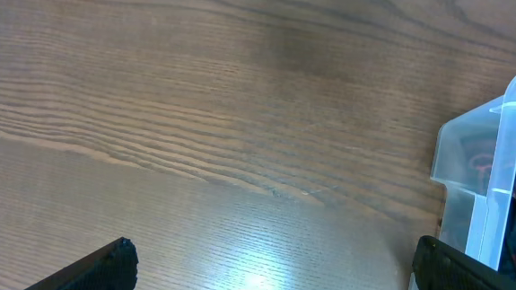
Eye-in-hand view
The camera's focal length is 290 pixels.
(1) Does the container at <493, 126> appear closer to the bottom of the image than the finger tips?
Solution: No.
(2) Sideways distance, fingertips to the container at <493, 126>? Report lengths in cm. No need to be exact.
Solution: Close to 16 centimeters to the right.
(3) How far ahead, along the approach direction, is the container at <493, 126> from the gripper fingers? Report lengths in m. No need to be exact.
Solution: About 0.12 meters.
